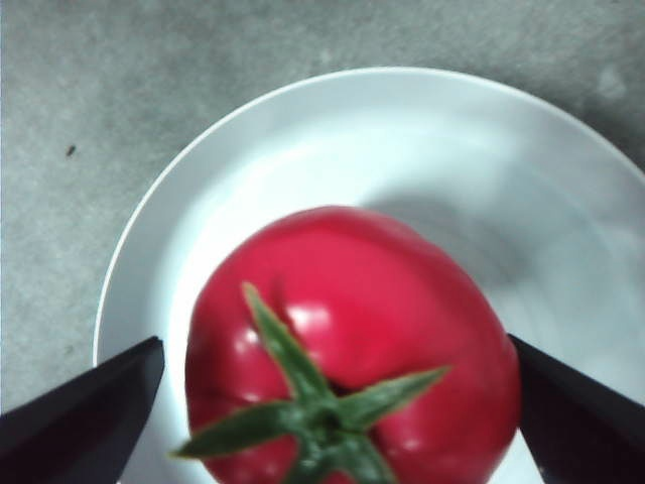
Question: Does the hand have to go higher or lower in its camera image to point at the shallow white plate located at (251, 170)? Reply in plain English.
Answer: Up from the camera's view.

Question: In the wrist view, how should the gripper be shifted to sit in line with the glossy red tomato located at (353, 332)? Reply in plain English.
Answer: About 0.3 cm right and 2.6 cm up.

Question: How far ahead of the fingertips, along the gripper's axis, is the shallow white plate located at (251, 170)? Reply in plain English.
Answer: That'd be 4.7 cm.

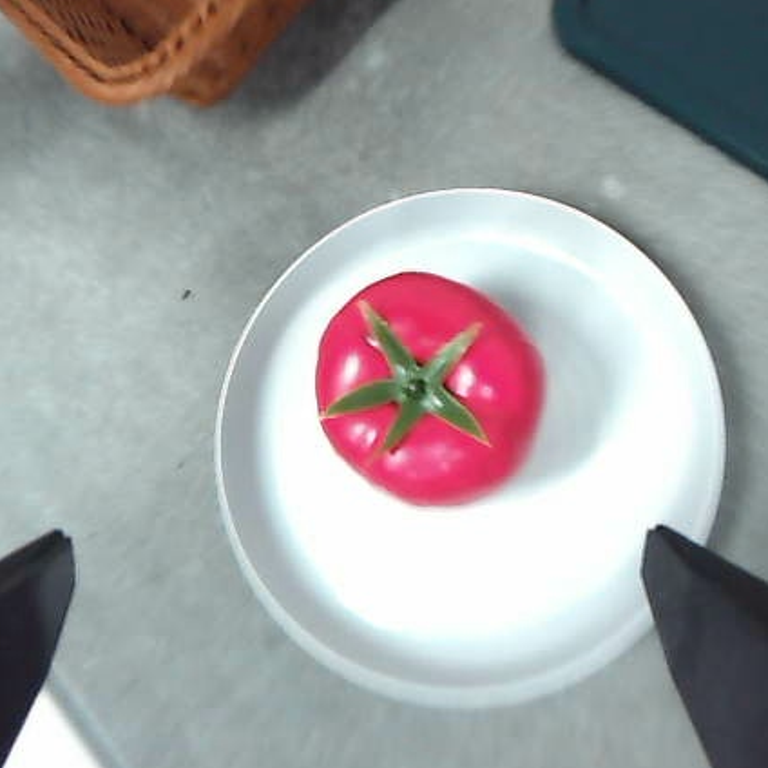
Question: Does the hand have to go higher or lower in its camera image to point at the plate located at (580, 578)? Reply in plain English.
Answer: Down from the camera's view.

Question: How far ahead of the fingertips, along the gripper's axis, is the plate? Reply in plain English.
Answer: That'd be 13.2 cm.

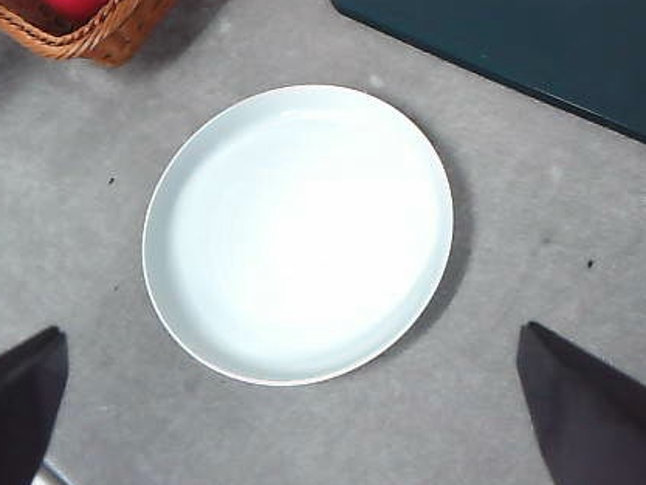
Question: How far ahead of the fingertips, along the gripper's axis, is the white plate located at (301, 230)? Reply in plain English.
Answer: That'd be 27.3 cm.

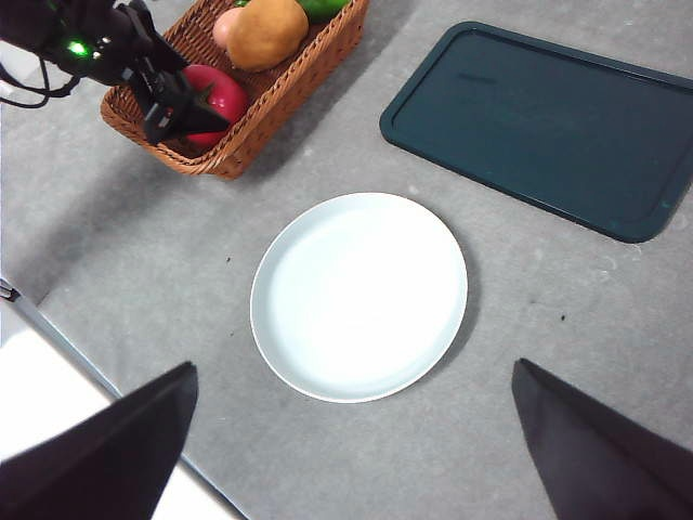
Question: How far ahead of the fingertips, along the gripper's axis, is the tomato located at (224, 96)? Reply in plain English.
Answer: That'd be 41.5 cm.

